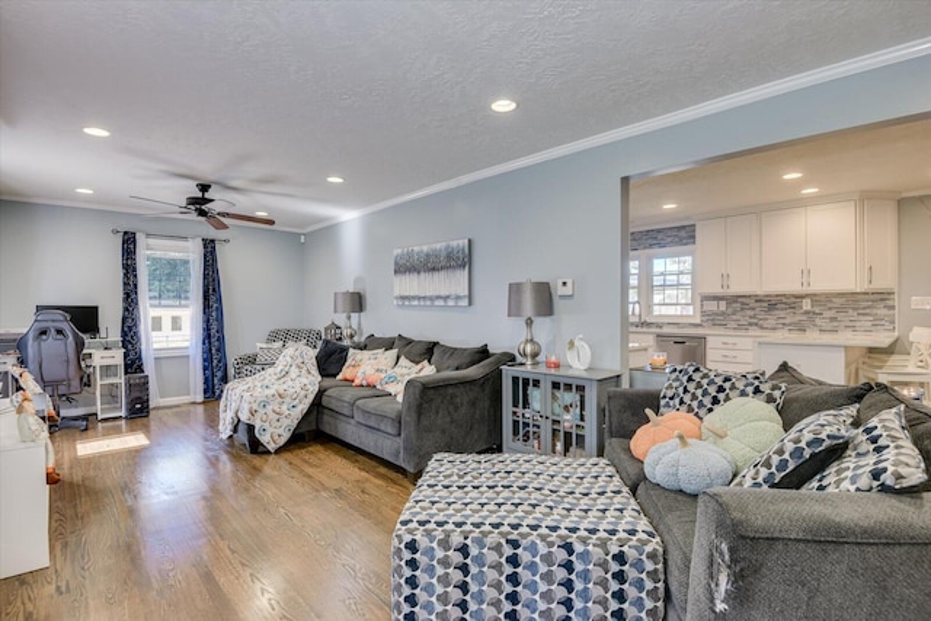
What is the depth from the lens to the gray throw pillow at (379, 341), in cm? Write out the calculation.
Edges: (364, 342), (395, 342)
Actual span across the view ≈ 33.4 cm
Span in pixels = 395 − 364 = 31 px
Focal length ≈ 480 px
Distance = focal length × actual span / span in pixels = 480 × 33.4 / 31 = 517.2 cm
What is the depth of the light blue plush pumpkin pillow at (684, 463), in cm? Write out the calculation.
Edges: (648, 452), (731, 481)
Actual span across the view ≈ 34.4 cm
Span in pixels = √((731 − 648)² + (481 − 452)²) = 88 px
Distance = focal length × actual span / span in pixels = 480 × 34.4 / 88 = 187.6 cm
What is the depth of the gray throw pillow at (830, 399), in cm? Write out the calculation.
Edges: (781, 418), (870, 384)
Actual span across the view ≈ 40.3 cm
Span in pixels = √((870 − 781)² + (418 − 384)²) = 95 px
Distance = focal length × actual span / span in pixels = 480 × 40.3 / 95 = 203.6 cm
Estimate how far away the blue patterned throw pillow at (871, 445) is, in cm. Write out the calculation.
Edges: (801, 488), (922, 487)
Actual span across the view ≈ 34.8 cm
Span in pixels = √((922 − 801)² + (488 − 487)²) = 121 px
Distance = focal length × actual span / span in pixels = 480 × 34.8 / 121 = 138.0 cm
